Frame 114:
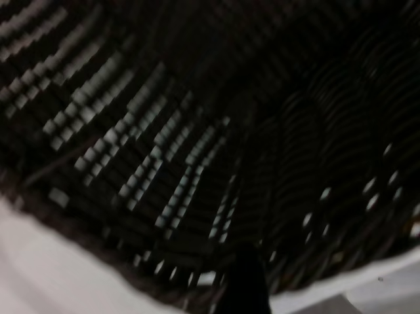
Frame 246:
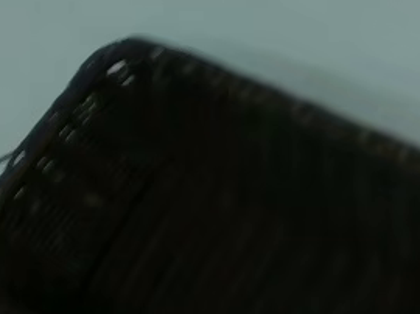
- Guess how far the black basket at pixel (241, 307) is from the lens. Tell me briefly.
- The depth is 24.8 inches.
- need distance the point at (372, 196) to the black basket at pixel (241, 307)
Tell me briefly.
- approx 4.8 inches
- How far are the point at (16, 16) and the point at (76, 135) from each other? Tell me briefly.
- I'd say 10.0 inches.
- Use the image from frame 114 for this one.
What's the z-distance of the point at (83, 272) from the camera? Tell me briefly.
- 15.0 inches from the camera.
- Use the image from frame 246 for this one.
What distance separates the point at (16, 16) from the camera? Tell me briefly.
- Somewhere near 33.6 inches.
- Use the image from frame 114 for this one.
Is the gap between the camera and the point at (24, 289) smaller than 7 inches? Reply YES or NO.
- NO
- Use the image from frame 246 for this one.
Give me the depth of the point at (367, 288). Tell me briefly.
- Around 23.9 inches.
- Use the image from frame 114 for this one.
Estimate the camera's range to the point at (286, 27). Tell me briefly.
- I'd estimate 7.9 inches.
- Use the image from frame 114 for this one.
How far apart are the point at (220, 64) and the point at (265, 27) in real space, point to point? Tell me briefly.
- approx 1.3 inches
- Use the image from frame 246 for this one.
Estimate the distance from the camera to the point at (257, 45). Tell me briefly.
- That's 30.4 inches.
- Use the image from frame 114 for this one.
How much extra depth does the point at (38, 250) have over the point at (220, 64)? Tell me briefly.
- It's 5.6 inches deeper.
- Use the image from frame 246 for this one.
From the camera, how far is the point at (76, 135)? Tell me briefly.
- Maybe 25.3 inches.
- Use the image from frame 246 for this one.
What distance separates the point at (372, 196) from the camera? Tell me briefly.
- I'd estimate 22.5 inches.
